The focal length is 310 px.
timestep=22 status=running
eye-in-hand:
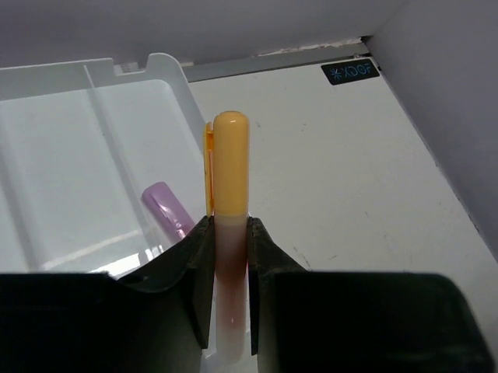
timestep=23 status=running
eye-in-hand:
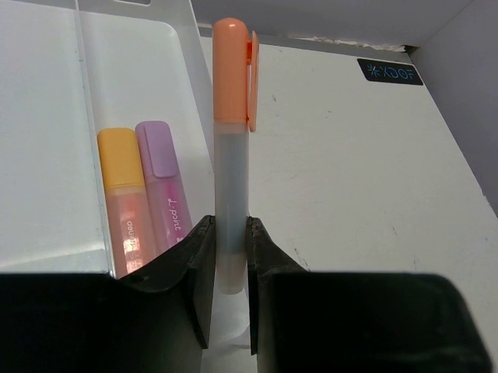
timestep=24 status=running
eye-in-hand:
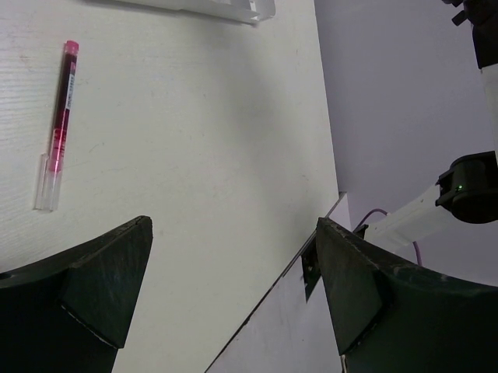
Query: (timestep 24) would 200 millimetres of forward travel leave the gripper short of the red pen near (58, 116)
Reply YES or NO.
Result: NO.
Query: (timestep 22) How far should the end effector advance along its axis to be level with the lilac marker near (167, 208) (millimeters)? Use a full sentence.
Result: The gripper's remaining advance to be level with the lilac marker near (167, 208) is 71 millimetres.
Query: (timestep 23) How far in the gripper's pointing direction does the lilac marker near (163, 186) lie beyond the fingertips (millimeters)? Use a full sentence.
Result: The fingertips would draw even with the lilac marker near (163, 186) after a forward move of 41 millimetres.
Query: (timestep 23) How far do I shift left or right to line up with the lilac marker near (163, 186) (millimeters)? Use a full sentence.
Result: Measured left/right from the fingertips, the lilac marker near (163, 186) sits 45 millimetres to the left.
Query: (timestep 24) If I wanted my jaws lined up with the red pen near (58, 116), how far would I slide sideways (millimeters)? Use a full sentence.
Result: Relative to the jaws, the side-to-side position of the red pen near (58, 116) is 144 millimetres to the left.
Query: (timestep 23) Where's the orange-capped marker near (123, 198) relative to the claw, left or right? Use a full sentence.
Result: With the gripper as reference, the orange-capped marker near (123, 198) sits to the left.
